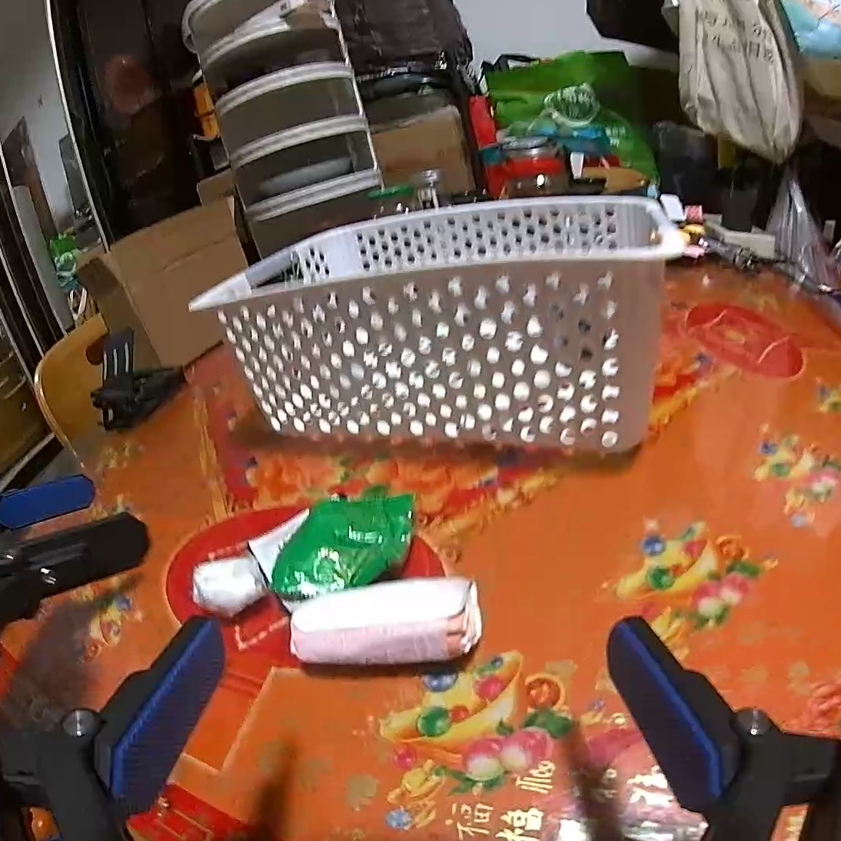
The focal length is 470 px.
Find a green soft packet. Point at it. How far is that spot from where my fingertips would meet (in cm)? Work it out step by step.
Where the fingertips would meet: pixel (420, 614), depth ≈ 12.9 cm
Green soft packet: pixel (348, 548), depth ≈ 23.5 cm
Ahead = object depth − fingertip depth = 23.5 − 12.9 = 10.6 cm
Right of the fingertips ≈ -3.5 cm
Down from the fingertips ≈ -0.4 cm
Total distance = √(ahead² + right² + down²) = √(10.6² + (-3.5)² + (-0.4)²) = 11.2 cm
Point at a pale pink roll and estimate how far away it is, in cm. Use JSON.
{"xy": [387, 619], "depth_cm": 17.9}
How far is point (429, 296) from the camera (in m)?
0.217
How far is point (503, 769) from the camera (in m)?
0.149
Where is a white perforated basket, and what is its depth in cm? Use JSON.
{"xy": [460, 341], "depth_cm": 23.0}
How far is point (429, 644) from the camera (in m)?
0.175
